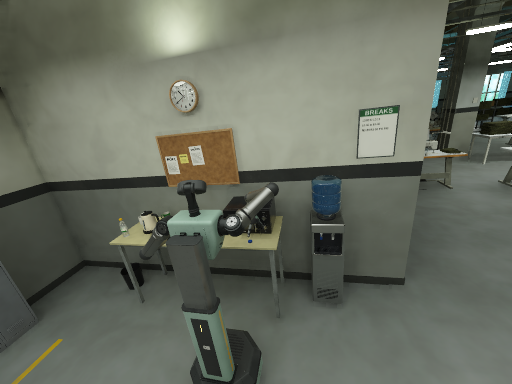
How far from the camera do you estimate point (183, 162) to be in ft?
7.905

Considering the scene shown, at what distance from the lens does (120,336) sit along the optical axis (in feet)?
7.272

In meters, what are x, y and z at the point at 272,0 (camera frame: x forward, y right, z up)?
(1.720, 0.134, 1.553)

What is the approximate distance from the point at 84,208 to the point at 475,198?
676.1cm

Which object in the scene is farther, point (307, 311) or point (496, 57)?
point (496, 57)

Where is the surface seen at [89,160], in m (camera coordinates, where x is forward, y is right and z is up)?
(2.695, -2.115, 0.400)

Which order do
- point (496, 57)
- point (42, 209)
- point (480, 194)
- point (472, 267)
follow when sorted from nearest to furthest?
point (472, 267) < point (42, 209) < point (480, 194) < point (496, 57)

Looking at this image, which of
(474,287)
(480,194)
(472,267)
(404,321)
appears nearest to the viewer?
(404,321)

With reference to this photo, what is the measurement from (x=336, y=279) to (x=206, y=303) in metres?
1.442

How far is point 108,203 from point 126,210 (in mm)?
276

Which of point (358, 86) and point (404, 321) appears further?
point (404, 321)

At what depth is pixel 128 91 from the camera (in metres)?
2.254

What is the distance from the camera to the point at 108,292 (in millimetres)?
2841

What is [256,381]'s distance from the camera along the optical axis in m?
1.559

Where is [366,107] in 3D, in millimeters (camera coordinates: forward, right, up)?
(1856, 967, 739)

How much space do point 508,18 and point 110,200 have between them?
1662.8cm

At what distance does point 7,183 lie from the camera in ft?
8.550

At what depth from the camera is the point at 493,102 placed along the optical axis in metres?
10.002

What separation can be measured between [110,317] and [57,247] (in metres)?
1.521

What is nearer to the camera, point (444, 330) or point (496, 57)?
point (444, 330)

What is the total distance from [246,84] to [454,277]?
3121mm

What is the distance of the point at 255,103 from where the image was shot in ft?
6.672

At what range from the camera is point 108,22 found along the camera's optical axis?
2.044m
